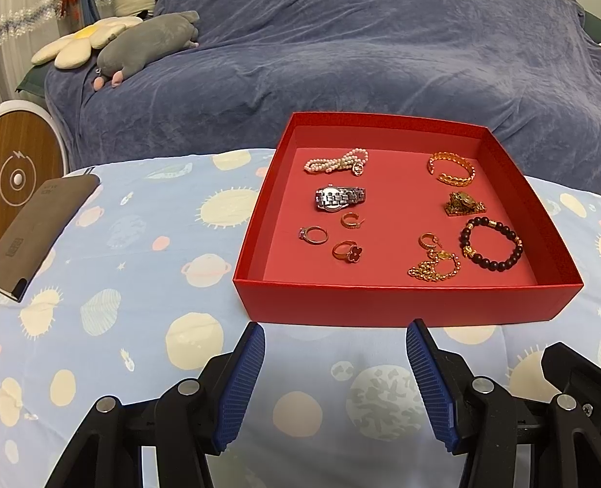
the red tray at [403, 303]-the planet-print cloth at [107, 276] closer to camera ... the red tray
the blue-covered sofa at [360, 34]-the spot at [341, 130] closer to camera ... the spot at [341, 130]
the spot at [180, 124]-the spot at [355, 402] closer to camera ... the spot at [355, 402]
